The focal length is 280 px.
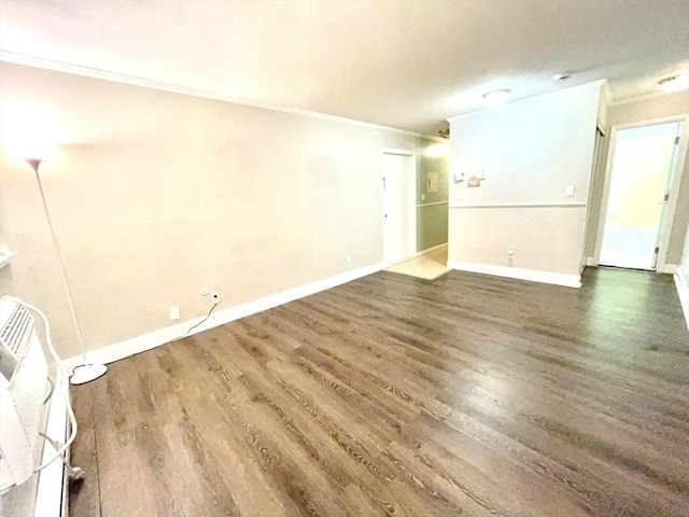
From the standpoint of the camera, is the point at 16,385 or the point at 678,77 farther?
the point at 678,77

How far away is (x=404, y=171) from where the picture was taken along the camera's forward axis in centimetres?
541

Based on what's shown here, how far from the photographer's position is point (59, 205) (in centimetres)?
224

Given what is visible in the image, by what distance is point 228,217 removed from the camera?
3.17m

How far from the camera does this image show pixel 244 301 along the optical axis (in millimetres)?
3391

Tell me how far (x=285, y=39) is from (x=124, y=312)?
2.67m

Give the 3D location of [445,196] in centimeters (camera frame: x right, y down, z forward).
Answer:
(231, -142, 648)

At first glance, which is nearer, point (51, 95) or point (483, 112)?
point (51, 95)

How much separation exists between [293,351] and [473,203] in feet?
11.7

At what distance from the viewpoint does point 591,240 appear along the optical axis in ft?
14.5

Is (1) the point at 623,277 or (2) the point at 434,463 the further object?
(1) the point at 623,277

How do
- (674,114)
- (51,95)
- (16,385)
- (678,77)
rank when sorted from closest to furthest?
(16,385), (51,95), (678,77), (674,114)

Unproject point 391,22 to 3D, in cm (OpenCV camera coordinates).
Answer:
(31, -155, 184)

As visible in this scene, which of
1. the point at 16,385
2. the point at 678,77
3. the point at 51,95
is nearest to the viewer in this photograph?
the point at 16,385

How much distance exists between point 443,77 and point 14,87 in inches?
136

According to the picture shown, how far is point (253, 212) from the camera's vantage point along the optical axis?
3.37m

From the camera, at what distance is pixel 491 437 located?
5.06 ft

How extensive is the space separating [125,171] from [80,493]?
2.31 meters

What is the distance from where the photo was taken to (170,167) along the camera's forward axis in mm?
2723

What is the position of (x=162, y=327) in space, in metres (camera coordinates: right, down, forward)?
(-1.82, 0.69, 2.81)

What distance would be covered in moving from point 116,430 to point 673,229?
6.37m

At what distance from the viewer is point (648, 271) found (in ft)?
13.3

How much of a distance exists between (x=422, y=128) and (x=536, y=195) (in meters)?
2.25
